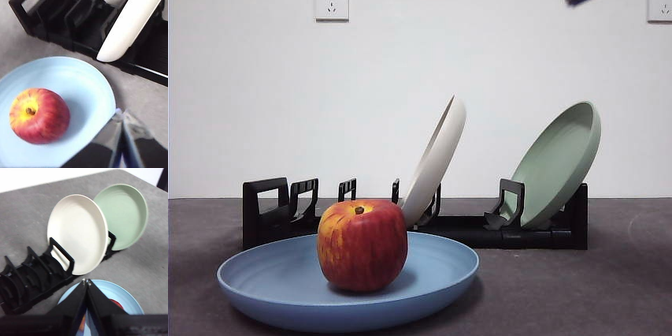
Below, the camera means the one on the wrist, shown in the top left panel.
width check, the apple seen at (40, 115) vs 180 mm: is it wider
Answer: nope
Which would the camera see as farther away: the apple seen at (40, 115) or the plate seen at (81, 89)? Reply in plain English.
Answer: Between the plate seen at (81, 89) and the apple seen at (40, 115), the one that lies farther from the camera is the plate.
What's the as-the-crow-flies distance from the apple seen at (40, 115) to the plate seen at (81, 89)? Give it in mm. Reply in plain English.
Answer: A string stretched from the apple seen at (40, 115) to the plate seen at (81, 89) would measure 100 mm.
